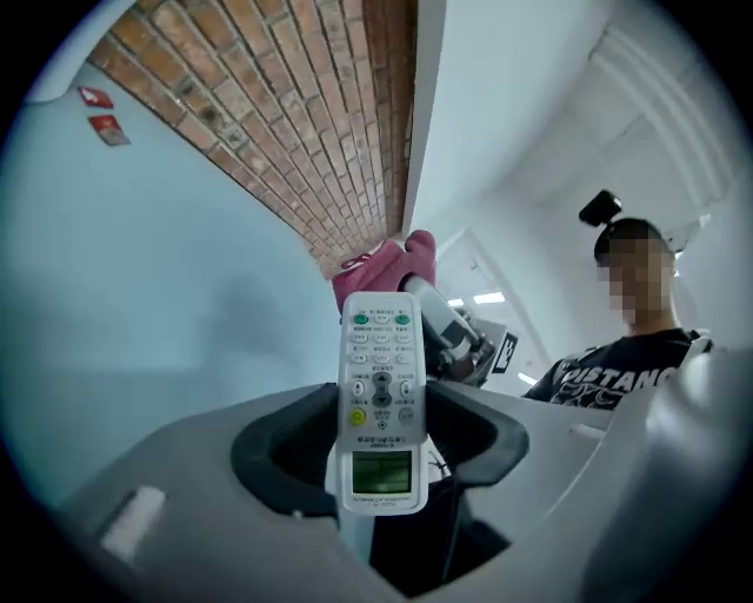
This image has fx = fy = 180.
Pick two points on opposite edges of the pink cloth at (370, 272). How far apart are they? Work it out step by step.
True size ~ 9.4 cm
Edges: (333, 284), (434, 254)
Size in the image = sqrt((434 - 333)**2 + (284 - 254)**2) = 105 px
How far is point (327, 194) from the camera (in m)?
0.713
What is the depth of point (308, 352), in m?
0.314
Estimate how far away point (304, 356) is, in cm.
29.2
